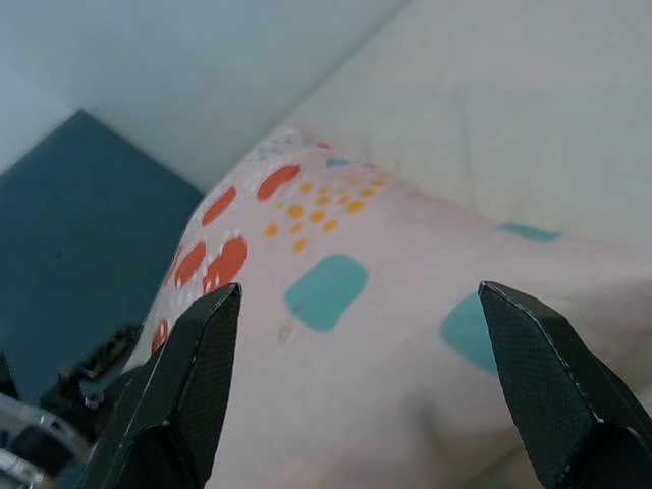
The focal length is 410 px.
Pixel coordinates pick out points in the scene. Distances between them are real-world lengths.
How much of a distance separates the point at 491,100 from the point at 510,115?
5.7 centimetres

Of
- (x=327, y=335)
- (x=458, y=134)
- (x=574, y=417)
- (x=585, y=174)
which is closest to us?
(x=574, y=417)

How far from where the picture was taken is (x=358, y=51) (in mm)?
945

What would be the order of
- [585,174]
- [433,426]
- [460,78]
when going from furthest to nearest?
[460,78]
[585,174]
[433,426]

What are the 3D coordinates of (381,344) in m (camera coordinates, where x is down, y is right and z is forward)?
(0.051, 0.026, 0.200)

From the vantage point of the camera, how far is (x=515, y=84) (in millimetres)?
474

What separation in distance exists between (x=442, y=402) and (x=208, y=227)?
1.122ft

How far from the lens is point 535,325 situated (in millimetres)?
85

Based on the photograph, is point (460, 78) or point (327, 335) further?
point (460, 78)

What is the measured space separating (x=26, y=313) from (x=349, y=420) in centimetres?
94.6

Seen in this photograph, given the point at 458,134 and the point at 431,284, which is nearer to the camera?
the point at 431,284

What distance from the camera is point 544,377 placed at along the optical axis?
0.081 meters

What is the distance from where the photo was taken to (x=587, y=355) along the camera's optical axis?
77 mm

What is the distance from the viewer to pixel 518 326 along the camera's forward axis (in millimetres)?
93

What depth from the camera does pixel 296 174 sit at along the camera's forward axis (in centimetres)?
39.9

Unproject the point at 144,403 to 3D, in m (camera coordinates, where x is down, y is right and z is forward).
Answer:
(0.028, -0.031, 0.069)

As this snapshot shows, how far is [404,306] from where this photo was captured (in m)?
0.202

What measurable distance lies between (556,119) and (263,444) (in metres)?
0.375

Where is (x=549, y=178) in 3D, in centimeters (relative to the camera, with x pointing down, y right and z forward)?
(-5.2, 19.0, 35.2)

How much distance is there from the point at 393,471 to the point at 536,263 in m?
0.114

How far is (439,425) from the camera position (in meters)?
0.180

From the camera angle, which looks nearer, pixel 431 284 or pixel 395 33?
pixel 431 284

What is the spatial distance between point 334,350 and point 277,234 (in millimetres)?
138
